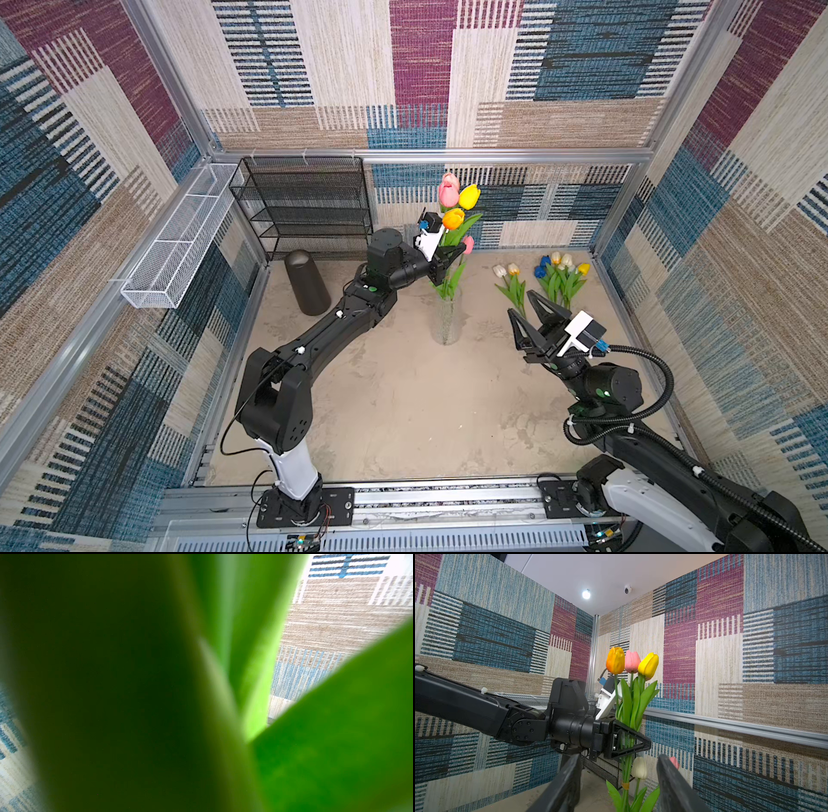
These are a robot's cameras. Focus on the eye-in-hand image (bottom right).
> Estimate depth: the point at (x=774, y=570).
43.9 cm
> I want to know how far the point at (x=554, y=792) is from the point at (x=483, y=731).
26.8 cm
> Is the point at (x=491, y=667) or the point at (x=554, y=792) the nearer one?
the point at (x=554, y=792)
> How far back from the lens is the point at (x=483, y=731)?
24.2 cm
